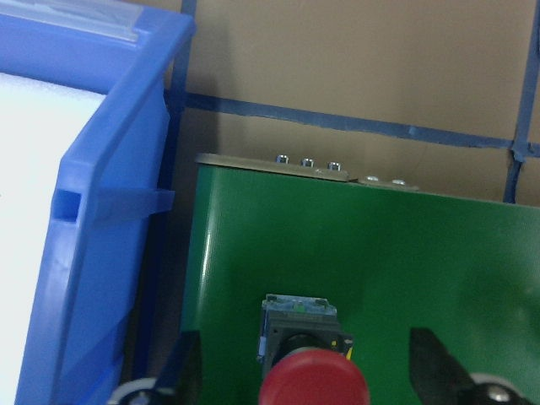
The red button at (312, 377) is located 23 millimeters from the end effector's fingertips.
